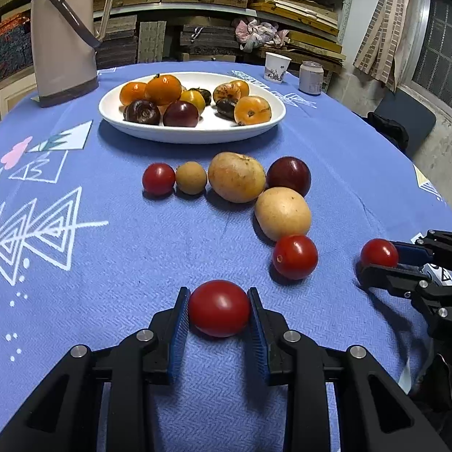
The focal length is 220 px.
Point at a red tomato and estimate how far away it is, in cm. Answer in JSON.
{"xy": [219, 308], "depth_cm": 10.1}
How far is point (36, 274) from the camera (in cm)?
12.2
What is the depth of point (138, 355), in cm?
6.7
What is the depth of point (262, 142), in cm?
25.9
